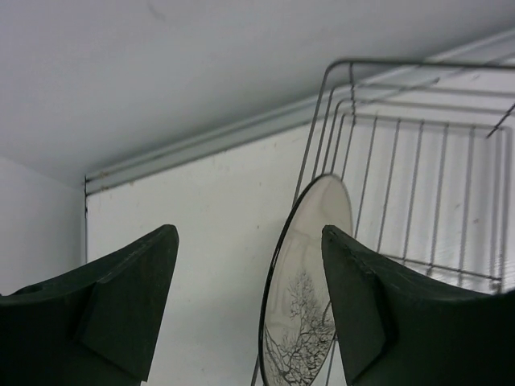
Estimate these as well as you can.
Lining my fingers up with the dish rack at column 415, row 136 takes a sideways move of 22.2 centimetres to the right.
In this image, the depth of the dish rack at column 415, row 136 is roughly 43.3 centimetres.
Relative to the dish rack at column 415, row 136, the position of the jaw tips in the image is lower.
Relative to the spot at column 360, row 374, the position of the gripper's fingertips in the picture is higher.
